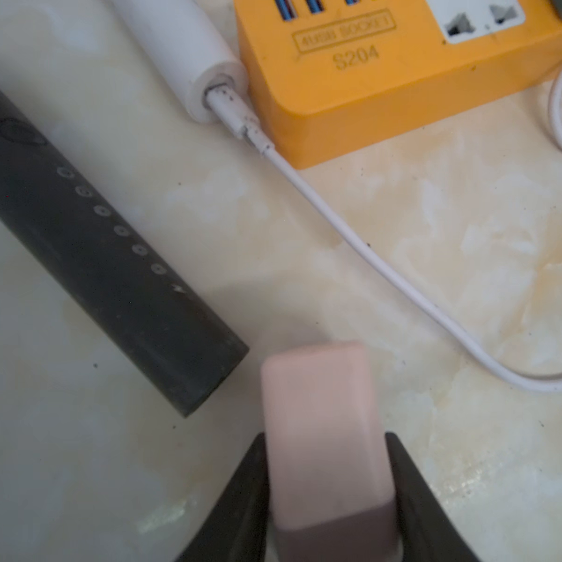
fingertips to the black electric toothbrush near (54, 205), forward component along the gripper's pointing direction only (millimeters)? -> The black electric toothbrush near (54, 205) is 22 millimeters ahead.
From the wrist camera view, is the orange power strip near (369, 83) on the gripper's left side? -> No.
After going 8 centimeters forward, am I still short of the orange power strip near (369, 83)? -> No.
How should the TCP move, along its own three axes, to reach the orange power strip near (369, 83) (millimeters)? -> The fingertips will meet the orange power strip near (369, 83) after a gripper-frame move of 12 millimeters to the right, 93 millimeters up and 48 millimeters forward.
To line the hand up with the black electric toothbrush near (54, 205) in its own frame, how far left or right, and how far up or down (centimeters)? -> In the gripper's frame, pointing the fingers straight at the black electric toothbrush near (54, 205) calls for a shift of 7.5 centimeters to the left and 6.5 centimeters up.
